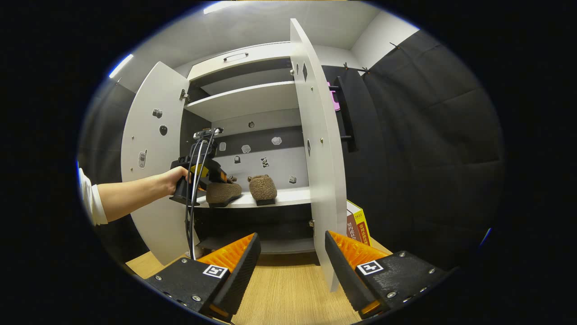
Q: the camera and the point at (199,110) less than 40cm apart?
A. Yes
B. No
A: B
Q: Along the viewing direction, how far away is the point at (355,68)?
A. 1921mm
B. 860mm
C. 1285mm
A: B
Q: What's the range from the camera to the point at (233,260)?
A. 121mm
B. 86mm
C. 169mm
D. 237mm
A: B
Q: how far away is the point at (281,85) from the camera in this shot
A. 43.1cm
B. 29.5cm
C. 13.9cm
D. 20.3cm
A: A
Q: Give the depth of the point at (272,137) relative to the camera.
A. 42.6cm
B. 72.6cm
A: B
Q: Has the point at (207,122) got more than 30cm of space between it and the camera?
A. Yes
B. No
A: A
